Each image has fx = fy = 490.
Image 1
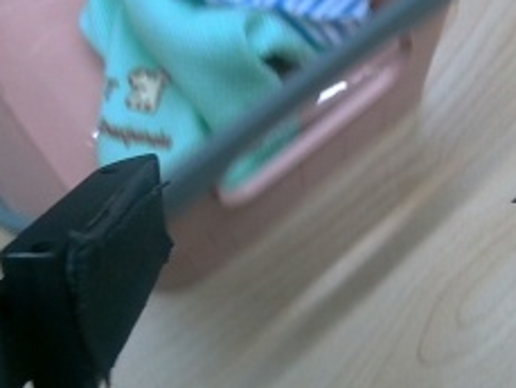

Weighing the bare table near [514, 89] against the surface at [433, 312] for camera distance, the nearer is the surface at [433, 312].
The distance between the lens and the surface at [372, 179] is 24cm.
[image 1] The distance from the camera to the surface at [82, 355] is 8cm.
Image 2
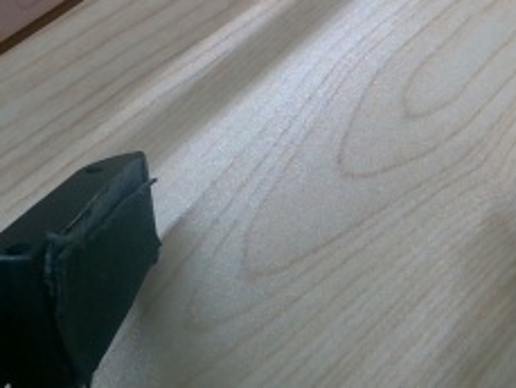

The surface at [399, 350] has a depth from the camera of 10cm.
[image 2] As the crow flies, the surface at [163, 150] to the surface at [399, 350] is 8cm.
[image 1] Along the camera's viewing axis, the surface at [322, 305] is 22cm out.
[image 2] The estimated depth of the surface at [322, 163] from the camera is 12cm.
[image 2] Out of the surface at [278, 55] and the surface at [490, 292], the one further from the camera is the surface at [278, 55].
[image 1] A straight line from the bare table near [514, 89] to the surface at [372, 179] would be 9cm long.
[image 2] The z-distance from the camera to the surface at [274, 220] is 12cm.
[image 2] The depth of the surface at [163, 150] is 13cm.
